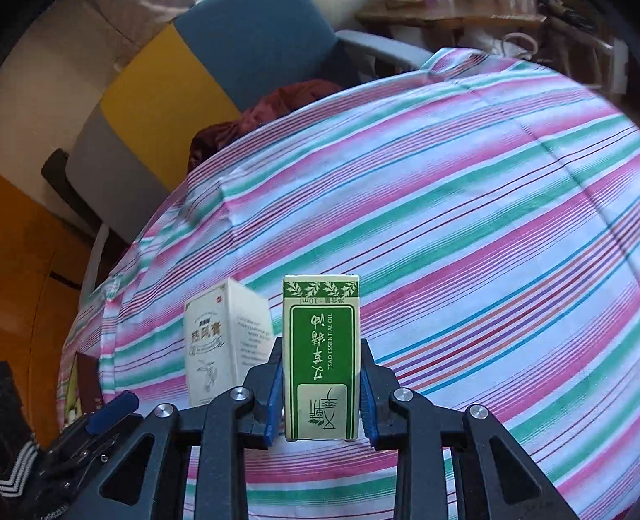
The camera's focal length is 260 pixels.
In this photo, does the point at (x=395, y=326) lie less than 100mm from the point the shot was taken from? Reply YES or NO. NO.
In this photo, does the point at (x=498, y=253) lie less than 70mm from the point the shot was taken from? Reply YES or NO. NO.
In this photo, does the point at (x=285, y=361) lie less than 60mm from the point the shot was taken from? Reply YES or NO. NO.
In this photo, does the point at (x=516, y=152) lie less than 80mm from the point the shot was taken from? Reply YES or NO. NO.
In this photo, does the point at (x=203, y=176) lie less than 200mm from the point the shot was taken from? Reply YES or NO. NO.
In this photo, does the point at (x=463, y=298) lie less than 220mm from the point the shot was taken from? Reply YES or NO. YES.
